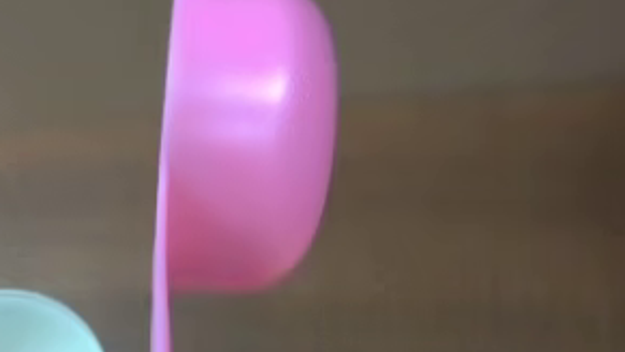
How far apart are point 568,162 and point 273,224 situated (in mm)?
413

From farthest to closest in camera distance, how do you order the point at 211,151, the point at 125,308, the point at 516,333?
the point at 125,308 > the point at 516,333 > the point at 211,151

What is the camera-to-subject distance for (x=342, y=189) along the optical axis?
1.695 feet

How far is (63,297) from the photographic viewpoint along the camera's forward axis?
479mm

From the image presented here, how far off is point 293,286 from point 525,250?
14.4 cm

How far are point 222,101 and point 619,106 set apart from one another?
464mm

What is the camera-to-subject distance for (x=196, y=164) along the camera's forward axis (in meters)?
0.127

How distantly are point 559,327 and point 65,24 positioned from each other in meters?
0.403

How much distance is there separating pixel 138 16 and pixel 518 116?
0.941ft

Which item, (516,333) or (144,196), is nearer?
(516,333)

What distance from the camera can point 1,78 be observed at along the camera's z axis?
572 mm

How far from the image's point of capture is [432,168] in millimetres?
520

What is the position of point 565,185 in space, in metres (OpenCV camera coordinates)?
(0.160, 0.008, 0.495)

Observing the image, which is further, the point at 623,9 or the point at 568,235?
the point at 623,9

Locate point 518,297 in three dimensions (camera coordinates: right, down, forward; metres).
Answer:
(0.119, 0.073, 0.442)

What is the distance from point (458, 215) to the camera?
1.603 ft

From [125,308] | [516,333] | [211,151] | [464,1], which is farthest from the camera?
[464,1]

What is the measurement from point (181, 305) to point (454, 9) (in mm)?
276

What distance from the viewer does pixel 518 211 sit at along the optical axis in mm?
486

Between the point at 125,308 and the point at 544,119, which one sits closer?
the point at 125,308

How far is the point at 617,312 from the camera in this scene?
0.429m

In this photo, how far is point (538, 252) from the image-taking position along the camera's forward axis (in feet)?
1.516

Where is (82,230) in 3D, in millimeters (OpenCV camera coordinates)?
(-179, 42, 522)
